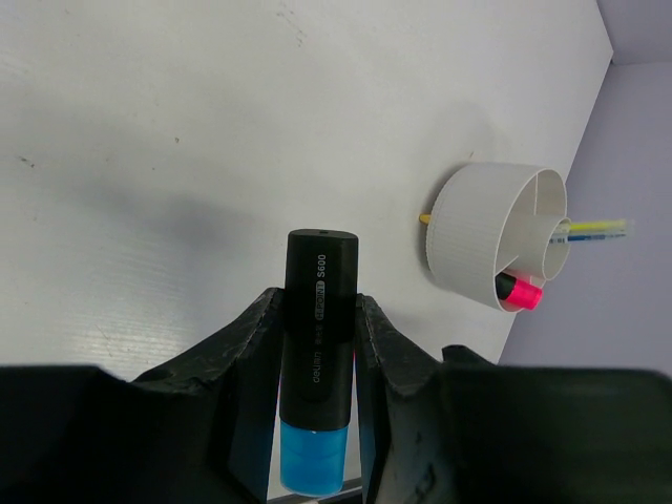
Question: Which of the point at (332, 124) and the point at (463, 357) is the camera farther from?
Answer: the point at (332, 124)

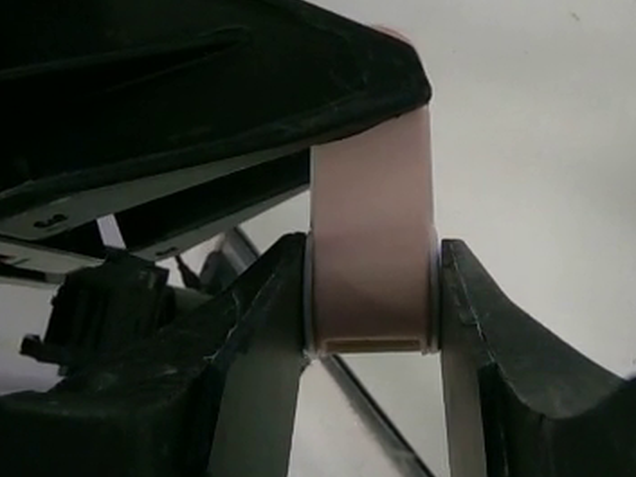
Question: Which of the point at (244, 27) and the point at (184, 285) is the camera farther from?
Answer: the point at (184, 285)

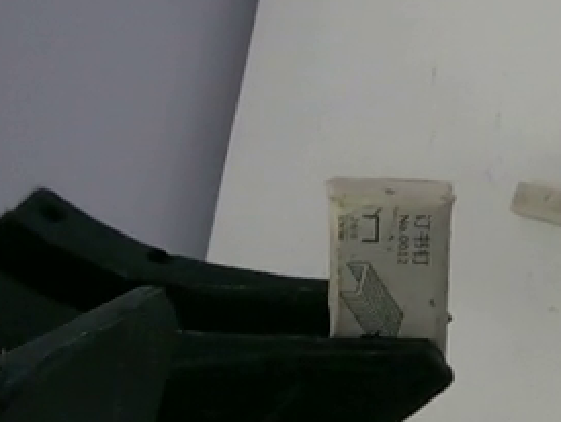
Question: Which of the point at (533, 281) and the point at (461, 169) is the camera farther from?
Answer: the point at (461, 169)

